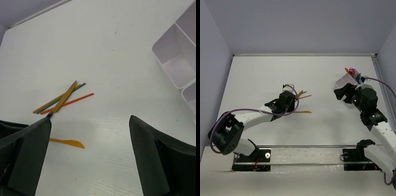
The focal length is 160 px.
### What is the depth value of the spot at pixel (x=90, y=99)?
39.8 centimetres

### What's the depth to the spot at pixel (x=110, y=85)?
37.8 centimetres

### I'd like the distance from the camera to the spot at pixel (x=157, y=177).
8.3 centimetres

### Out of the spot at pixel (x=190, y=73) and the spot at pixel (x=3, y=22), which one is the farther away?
the spot at pixel (x=3, y=22)

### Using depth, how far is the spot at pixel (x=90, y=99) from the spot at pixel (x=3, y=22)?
71.8 centimetres

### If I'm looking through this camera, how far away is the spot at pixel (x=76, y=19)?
52.2 centimetres

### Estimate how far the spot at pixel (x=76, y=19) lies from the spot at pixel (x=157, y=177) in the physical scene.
53.9 centimetres

